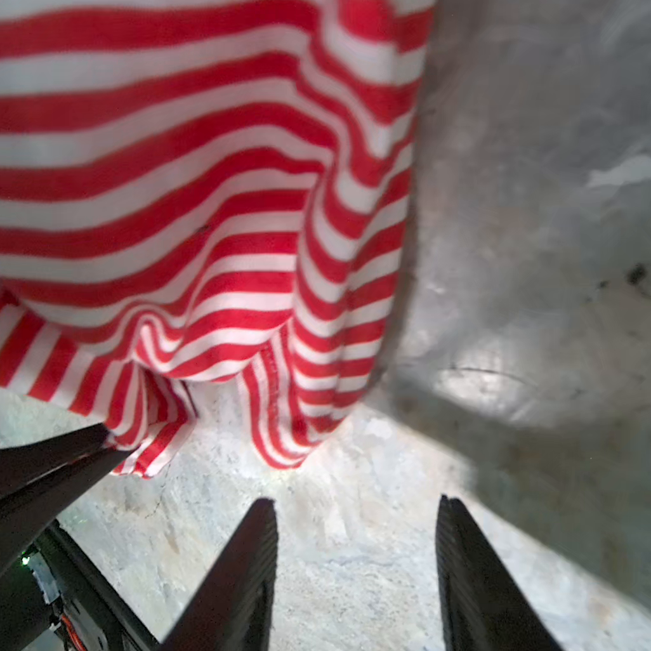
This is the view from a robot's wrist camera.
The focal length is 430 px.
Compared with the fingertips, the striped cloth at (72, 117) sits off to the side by four centimetres left.
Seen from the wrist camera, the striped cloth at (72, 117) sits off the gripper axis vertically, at eight centimetres up.
